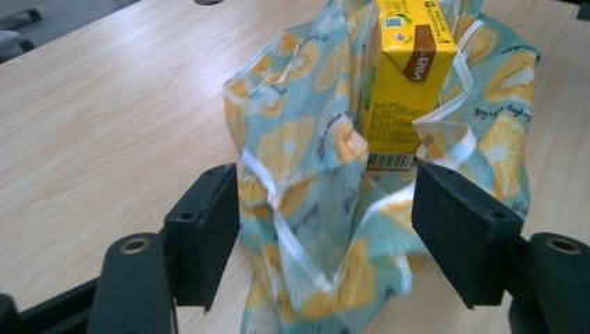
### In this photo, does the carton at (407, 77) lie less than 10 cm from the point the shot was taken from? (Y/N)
N

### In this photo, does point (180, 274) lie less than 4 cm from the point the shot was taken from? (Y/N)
N

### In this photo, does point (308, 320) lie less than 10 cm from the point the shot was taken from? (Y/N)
N

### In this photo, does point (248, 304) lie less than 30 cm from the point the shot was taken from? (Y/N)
Y

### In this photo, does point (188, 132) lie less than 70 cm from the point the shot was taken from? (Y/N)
Y

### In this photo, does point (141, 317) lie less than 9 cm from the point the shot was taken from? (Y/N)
Y

